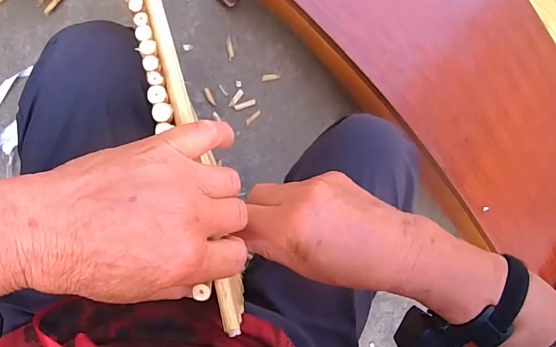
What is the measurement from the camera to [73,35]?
0.973 feet

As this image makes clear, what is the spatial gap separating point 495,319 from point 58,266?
0.903ft

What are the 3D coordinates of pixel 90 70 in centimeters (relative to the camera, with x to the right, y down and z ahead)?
(-13.5, -7.6, 29.1)

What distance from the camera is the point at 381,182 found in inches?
16.99

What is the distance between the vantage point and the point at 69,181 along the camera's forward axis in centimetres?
18.5

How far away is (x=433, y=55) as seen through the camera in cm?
65.4

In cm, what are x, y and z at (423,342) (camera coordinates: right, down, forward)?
(11.6, 12.4, 30.0)

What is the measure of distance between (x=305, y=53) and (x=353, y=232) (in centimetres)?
57.0

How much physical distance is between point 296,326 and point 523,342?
0.215m

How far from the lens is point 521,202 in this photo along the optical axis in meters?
0.731

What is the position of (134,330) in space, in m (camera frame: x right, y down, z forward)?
(-0.102, 0.119, 0.298)

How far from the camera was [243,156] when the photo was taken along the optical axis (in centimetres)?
75.2

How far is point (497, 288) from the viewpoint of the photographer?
27.0 centimetres

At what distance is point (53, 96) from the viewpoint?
0.289 meters

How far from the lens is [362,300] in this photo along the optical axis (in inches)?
16.57
